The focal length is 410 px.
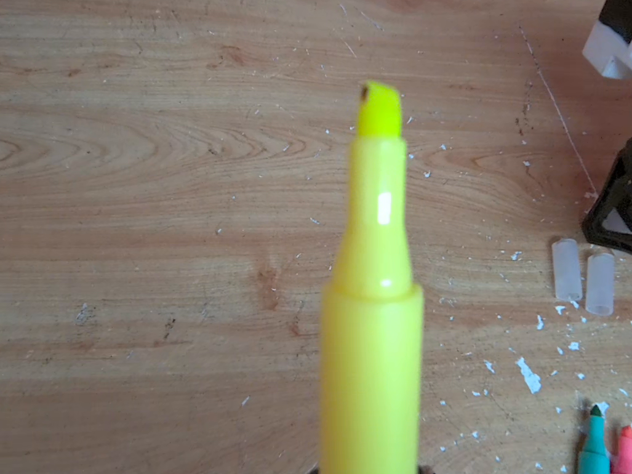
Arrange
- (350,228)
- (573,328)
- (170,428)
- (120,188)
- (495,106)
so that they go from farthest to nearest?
(495,106)
(120,188)
(573,328)
(170,428)
(350,228)

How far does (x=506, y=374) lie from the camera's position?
0.773 feet

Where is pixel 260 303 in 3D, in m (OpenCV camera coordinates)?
(-0.032, 0.037, 0.253)

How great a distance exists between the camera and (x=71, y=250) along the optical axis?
26.7cm

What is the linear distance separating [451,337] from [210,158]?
0.642 feet

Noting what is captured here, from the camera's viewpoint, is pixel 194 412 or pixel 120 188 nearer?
pixel 194 412

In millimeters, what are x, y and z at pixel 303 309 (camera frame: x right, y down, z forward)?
(-6, 41, 252)

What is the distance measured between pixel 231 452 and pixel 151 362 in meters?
0.065

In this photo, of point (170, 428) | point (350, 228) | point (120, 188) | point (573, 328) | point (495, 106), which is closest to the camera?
point (350, 228)

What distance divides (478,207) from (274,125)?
15.7 centimetres

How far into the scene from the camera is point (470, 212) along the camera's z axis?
0.926 ft

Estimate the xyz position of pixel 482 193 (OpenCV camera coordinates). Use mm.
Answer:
(121, -29, 290)

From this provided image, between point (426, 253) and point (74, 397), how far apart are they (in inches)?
8.51

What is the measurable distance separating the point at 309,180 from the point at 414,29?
0.172m

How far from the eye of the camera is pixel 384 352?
54mm

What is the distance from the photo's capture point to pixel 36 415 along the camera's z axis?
22.7 cm

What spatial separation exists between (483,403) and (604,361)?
85mm

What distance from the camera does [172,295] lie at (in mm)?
255

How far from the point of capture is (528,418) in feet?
0.738

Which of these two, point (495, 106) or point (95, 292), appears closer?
point (95, 292)

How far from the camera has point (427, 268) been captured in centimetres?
26.4

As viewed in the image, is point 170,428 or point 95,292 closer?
point 170,428

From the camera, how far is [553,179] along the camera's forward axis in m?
0.296
